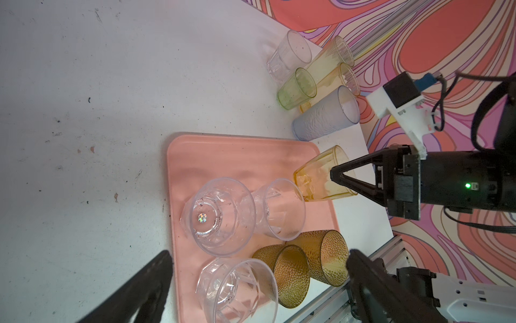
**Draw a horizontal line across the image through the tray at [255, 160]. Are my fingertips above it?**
no

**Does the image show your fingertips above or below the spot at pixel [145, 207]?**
below

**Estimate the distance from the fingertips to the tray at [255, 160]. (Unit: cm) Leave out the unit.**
27.6

